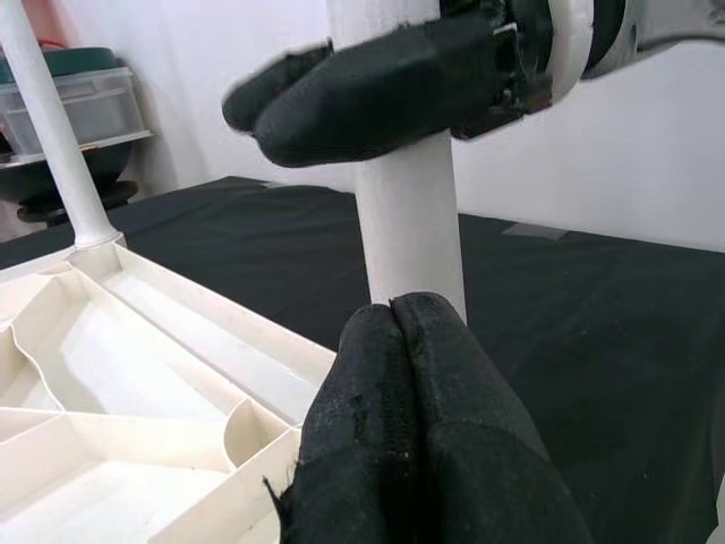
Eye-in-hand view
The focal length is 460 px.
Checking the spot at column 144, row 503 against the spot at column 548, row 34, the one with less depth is the spot at column 548, row 34.
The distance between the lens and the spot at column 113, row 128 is 1.071 m.
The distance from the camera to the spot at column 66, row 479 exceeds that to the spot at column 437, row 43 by 0.120 m.
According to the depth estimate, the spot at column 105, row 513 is 0.215 m from the camera.
